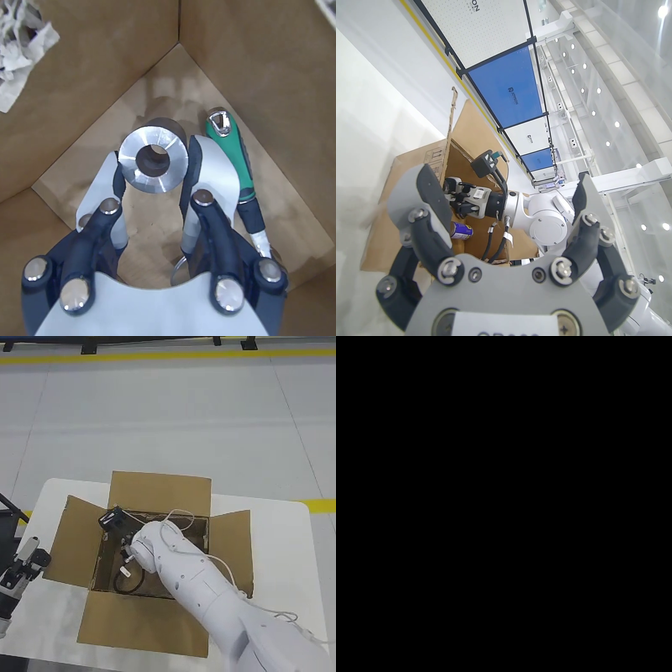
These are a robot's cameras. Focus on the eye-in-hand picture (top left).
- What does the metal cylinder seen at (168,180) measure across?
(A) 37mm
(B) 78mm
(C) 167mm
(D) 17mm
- A
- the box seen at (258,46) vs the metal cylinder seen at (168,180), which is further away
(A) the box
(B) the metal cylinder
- B
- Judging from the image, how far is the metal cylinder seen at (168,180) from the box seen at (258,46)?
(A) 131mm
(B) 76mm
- B
